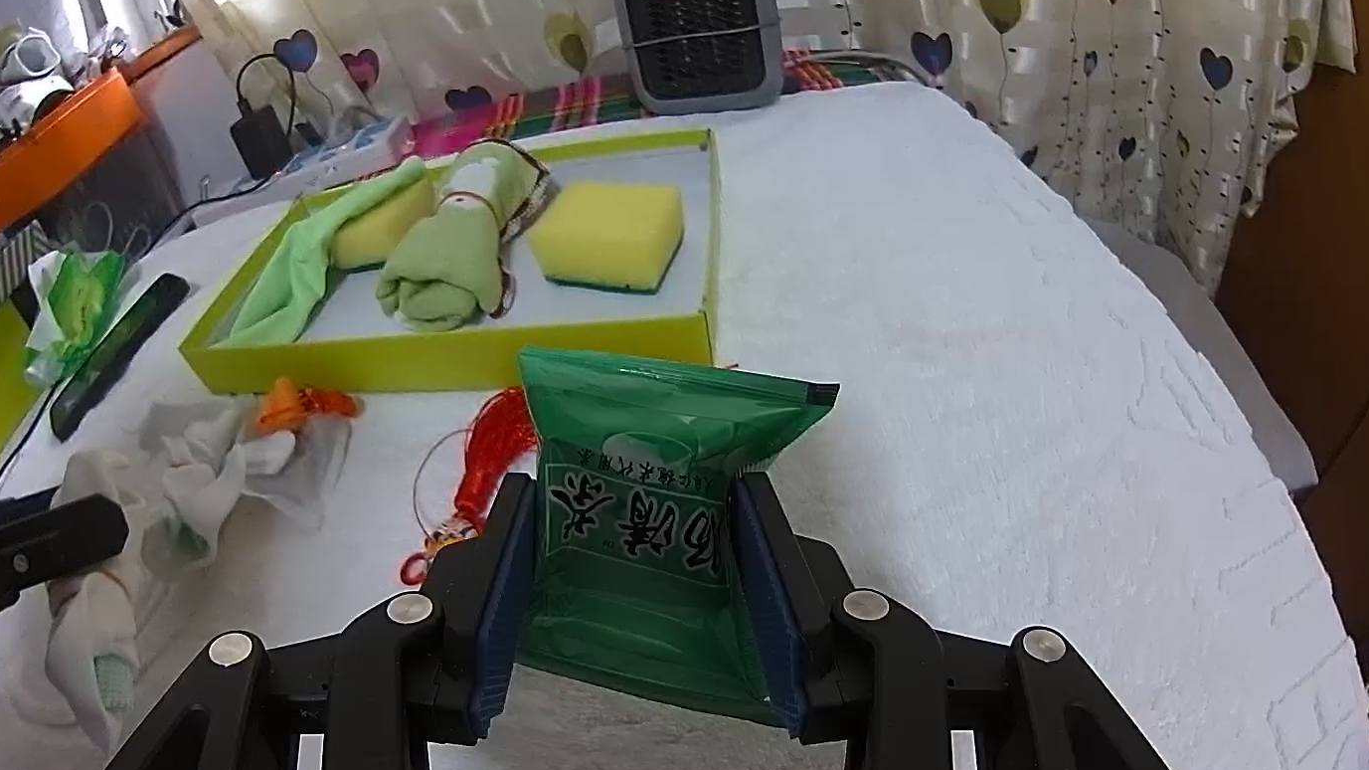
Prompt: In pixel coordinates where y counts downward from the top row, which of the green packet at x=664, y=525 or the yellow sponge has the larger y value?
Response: the green packet

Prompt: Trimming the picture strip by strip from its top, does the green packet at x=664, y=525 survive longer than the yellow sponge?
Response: yes

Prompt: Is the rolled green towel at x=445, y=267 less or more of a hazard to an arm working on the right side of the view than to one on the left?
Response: less

